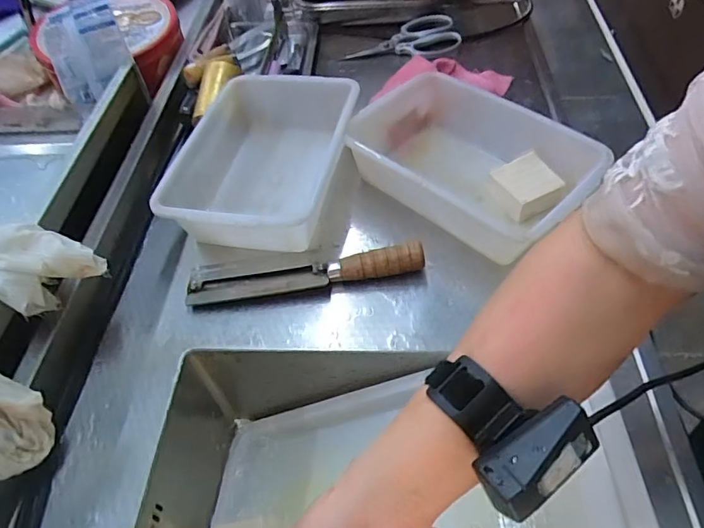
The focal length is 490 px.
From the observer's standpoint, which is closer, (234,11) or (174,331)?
(174,331)

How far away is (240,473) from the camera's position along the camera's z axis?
1.976ft

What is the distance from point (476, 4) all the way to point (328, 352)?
0.814 m

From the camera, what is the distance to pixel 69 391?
50.1cm

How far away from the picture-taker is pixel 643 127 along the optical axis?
201.6 centimetres

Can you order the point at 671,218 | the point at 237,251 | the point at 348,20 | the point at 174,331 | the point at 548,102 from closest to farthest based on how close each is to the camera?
1. the point at 671,218
2. the point at 174,331
3. the point at 237,251
4. the point at 548,102
5. the point at 348,20

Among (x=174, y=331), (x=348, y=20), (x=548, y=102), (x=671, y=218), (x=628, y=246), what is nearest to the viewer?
(x=671, y=218)

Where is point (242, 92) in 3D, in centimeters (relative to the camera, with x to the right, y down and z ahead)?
(-15.6, -24.5, 70.6)

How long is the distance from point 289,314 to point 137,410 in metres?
0.176

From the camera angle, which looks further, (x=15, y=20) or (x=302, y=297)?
(x=15, y=20)

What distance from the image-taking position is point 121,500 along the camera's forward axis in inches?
16.98

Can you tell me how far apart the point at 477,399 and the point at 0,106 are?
857mm

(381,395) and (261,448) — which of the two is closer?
(381,395)

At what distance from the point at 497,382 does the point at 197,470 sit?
45.3cm

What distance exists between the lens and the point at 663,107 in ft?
7.179

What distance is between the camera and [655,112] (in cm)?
222.8

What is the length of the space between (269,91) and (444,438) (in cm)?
56.4

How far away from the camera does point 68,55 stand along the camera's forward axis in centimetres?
73.2

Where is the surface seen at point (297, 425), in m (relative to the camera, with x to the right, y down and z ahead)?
(-0.065, 0.194, 0.594)

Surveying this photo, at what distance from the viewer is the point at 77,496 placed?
0.432m

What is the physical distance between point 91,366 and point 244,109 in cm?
39.8

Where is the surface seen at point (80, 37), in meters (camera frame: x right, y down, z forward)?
(-0.394, -0.328, 0.716)

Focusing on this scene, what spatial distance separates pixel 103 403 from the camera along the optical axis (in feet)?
1.583
